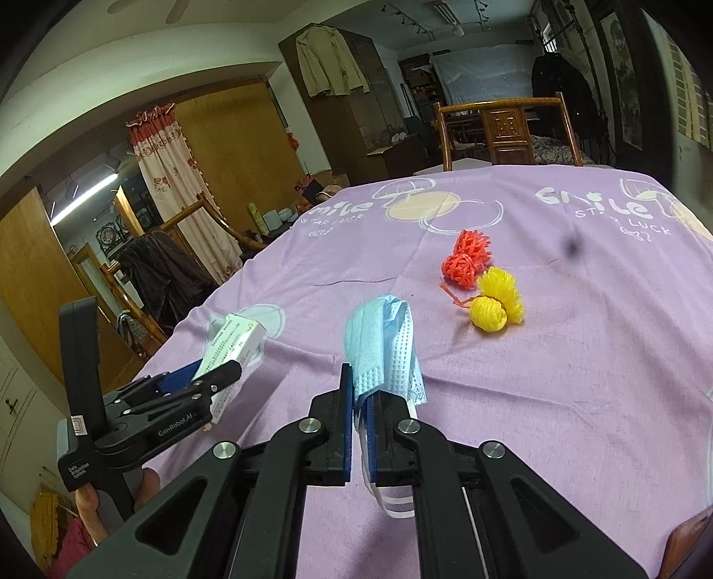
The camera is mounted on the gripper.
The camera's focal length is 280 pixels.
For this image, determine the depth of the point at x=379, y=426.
8.0 cm

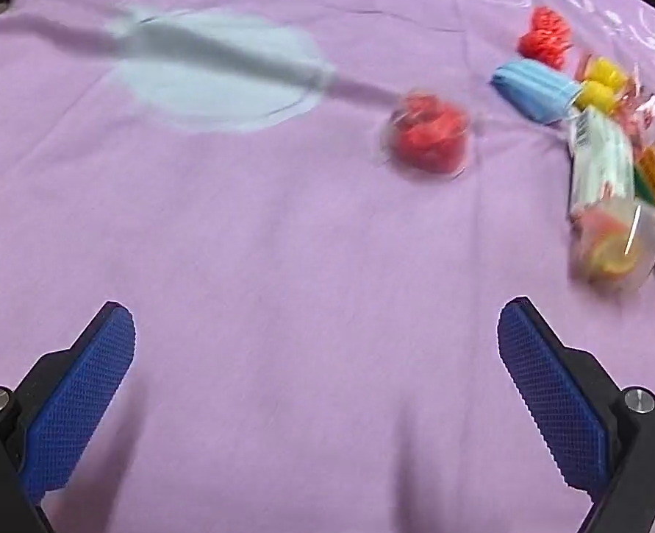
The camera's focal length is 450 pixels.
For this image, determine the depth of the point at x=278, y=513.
14.6 cm

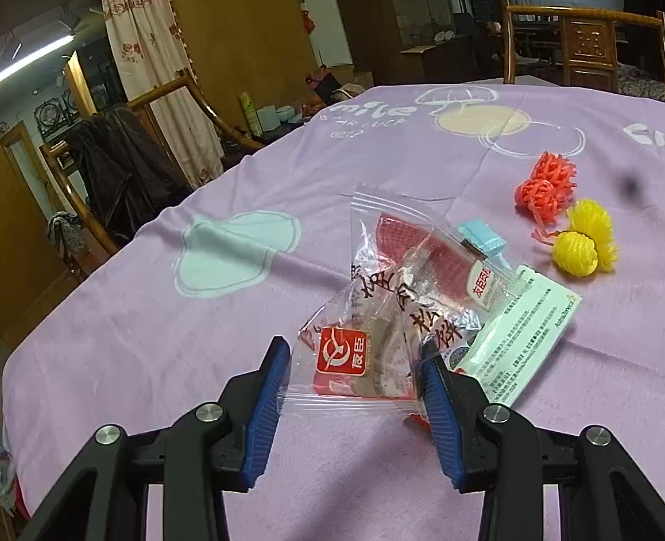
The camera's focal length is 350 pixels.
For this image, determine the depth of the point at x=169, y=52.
146.0 cm

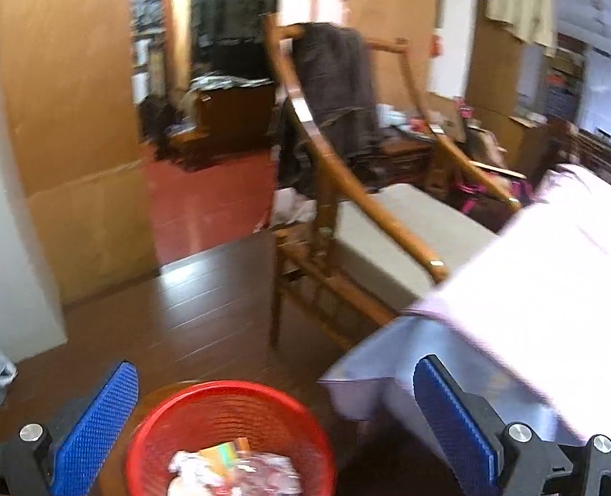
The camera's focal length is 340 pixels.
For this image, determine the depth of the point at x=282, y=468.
35.2 cm

